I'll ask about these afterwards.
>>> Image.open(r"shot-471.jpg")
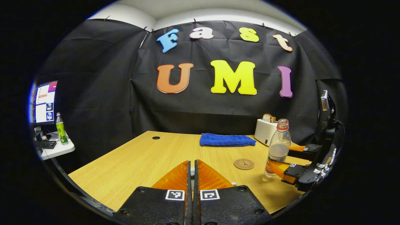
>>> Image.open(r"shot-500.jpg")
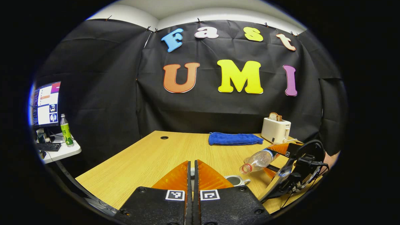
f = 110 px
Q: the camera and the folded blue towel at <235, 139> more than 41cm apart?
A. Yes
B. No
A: A. Yes
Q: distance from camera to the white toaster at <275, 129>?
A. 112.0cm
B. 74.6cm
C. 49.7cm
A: C. 49.7cm
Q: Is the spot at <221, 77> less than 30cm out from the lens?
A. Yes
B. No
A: B. No
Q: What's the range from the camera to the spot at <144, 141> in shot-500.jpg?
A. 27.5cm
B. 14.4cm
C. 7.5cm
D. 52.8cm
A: D. 52.8cm
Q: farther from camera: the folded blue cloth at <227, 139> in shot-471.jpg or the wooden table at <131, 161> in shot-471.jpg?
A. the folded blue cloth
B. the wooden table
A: A. the folded blue cloth
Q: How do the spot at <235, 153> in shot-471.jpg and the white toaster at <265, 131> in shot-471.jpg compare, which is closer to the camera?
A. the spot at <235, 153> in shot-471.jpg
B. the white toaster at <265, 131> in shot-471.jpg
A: A. the spot at <235, 153> in shot-471.jpg
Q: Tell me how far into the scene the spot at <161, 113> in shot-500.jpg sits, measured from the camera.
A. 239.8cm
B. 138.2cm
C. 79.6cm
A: C. 79.6cm
